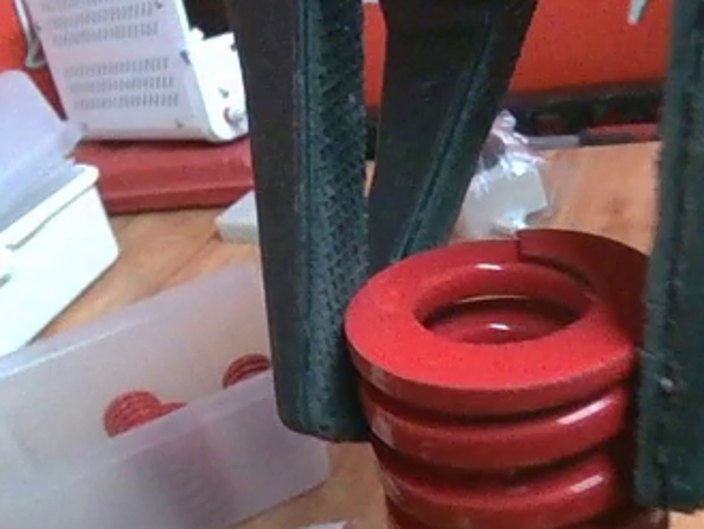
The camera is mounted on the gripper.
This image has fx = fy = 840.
1. If I'm looking through this camera, how far away is point (578, 393)?
~6.2 centimetres
2. Give the depth of the spring at (514, 525) relative to the camera.
~6.8 centimetres
3. Give me the direct distance from the spring at (514, 525) to point (225, 527).
~32.3 centimetres
4. does point (292, 457) exceed 28 centimetres in distance from the camera
(yes/no)
yes
5. How far is point (476, 422) from me, looking through this camera?
~6.6 centimetres
6. Which would the camera see as farther away: point (123, 390) or point (319, 412)?
point (123, 390)
7. Can you tell if point (225, 527) is more than 20 centimetres away from the camera? (yes/no)
yes
8. What's the camera's distance to point (116, 78)?
~72.3 centimetres
